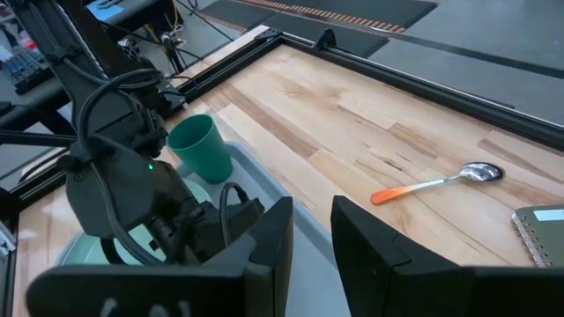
The spot at pixel column 396, row 181 is at a depth of 16 in.
The camera sees the spot at pixel column 229, row 55 at a depth of 32 in.
The segment joining the spot at pixel column 382, row 217 and the spot at pixel column 536, row 77 has a length of 81 in.
Between the spot at pixel column 219, row 59 and the spot at pixel column 480, row 18, the distance is 99 in.
The distance between the lens and the spot at pixel column 382, row 217 is 15 in.
